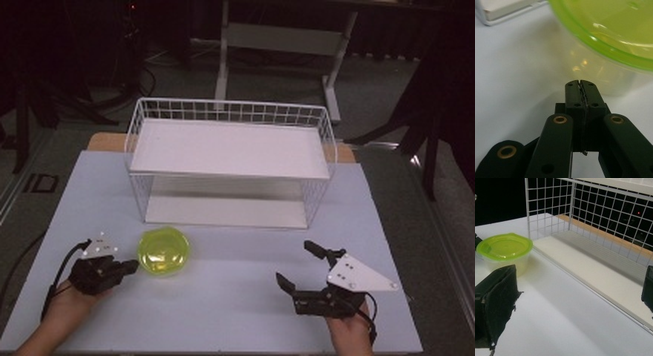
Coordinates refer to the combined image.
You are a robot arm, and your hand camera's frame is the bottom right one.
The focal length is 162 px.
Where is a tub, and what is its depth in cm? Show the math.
Pixel: (505, 248)
Edges: (479, 244), (528, 259)
Size in pixels = sqrt((528 - 479)^2 + (259 - 244)^2) = 51 px
Real size: about 10.4 cm
Depth = focal length * real size / size in pixels = 162 * 10.4 / 51 = 33.0 cm
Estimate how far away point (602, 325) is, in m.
0.26
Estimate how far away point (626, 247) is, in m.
0.47
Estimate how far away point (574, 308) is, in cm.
28.8
